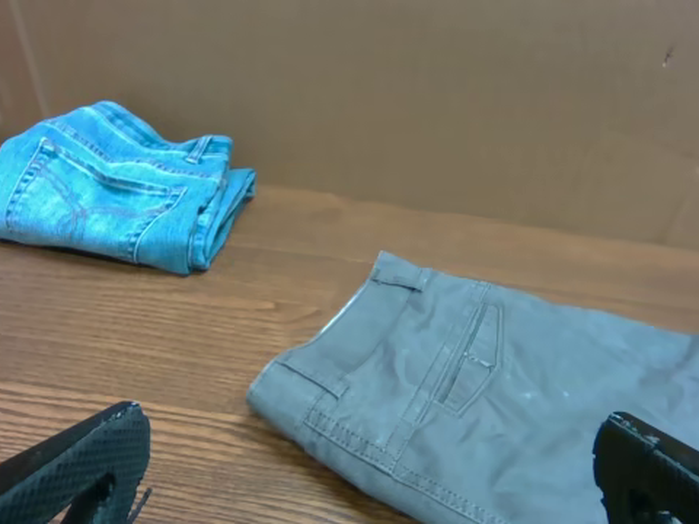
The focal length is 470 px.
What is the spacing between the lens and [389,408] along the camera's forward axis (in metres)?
0.297

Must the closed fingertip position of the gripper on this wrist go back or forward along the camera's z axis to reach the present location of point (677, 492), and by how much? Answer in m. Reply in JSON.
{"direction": "back", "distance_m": 0.027}

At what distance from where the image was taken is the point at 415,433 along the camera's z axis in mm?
285

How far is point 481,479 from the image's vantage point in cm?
27.6

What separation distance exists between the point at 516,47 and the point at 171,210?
1.300 ft

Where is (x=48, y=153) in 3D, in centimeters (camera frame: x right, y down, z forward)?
(-28.4, -10.3, 46.0)

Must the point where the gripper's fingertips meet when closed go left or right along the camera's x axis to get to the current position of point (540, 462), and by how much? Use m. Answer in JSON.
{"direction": "right", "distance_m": 0.117}

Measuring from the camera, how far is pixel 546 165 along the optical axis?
1.866 ft

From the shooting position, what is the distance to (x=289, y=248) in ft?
1.601

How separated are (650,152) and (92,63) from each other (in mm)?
673

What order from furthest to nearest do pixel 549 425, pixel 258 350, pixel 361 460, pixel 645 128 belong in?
pixel 645 128 → pixel 258 350 → pixel 549 425 → pixel 361 460

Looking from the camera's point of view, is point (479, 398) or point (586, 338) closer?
point (479, 398)

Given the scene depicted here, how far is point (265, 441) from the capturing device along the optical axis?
28.7cm

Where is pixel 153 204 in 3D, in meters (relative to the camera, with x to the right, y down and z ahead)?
(-0.180, -0.053, 0.446)

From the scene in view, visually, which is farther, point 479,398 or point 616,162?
point 616,162

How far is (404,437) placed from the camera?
28.1 centimetres

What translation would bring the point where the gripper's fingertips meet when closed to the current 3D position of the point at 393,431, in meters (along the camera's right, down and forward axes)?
(0.022, 0.068, 0.186)

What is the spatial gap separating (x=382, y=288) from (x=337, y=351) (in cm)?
8.6

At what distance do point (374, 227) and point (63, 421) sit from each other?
35.6 cm

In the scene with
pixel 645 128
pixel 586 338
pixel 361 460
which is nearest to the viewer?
pixel 361 460

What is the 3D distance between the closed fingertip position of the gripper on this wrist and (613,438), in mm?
47

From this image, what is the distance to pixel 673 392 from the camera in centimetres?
36.0

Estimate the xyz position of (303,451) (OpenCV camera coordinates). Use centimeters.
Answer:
(-2.7, 11.3, 28.3)

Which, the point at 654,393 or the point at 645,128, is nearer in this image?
the point at 654,393

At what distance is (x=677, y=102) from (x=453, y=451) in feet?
1.604

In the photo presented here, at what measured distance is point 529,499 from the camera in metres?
0.267

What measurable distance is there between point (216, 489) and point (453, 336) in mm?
196
